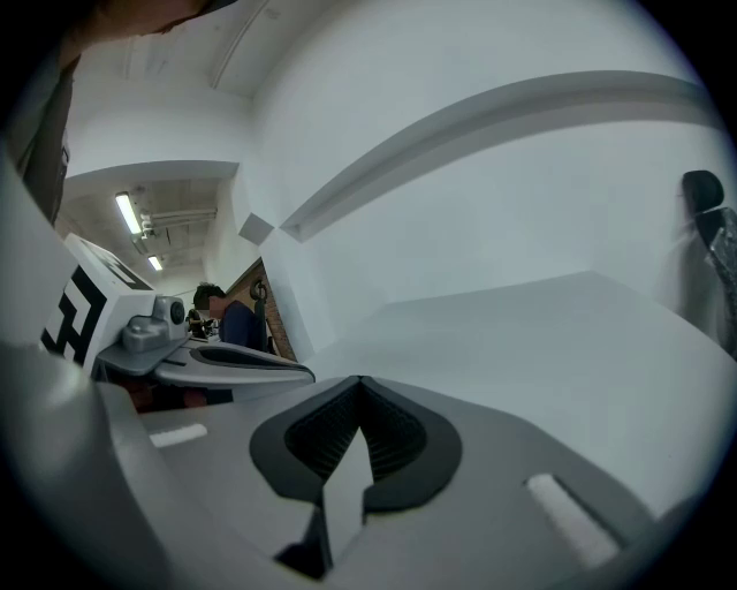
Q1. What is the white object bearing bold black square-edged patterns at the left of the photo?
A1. It appears to be a block carrying printed visual markers, of the kind used for tracking.

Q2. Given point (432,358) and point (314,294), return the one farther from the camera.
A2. It's point (314,294).

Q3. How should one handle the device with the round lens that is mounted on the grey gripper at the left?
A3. It should be handled gently, without touching or knocking its lens.

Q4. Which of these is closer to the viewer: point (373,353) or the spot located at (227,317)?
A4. Point (373,353) is nearer.

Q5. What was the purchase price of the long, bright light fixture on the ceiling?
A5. The price of the light fixture cannot be determined from the photo.

